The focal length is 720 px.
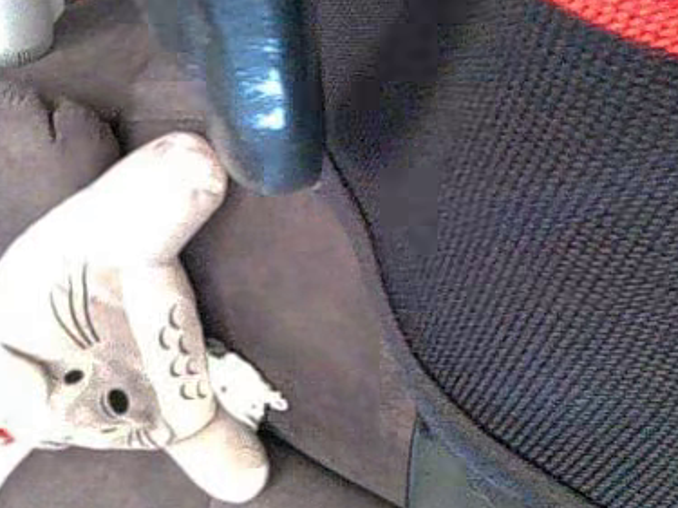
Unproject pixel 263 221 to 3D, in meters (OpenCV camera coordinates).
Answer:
(-0.061, -0.027, 0.591)

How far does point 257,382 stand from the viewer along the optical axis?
28.06 inches

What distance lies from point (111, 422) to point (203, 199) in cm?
23.5

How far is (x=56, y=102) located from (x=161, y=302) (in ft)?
0.634

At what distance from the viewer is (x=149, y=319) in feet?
2.075

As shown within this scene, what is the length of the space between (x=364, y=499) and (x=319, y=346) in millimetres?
221

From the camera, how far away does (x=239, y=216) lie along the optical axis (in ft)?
1.971

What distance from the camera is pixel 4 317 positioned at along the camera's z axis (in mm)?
599

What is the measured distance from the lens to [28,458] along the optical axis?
2.674ft

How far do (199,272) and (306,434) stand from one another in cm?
20.9

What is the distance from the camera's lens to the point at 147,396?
0.670 metres

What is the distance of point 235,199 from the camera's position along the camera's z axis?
1.958 ft

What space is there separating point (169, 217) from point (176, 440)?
26.4 centimetres

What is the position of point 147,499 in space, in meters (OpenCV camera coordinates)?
(-0.200, 0.258, 0.767)

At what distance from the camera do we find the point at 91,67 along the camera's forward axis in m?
0.682

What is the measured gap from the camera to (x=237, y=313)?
2.193ft

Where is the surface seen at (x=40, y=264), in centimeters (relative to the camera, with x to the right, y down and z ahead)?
(-24.1, 0.8, 59.1)
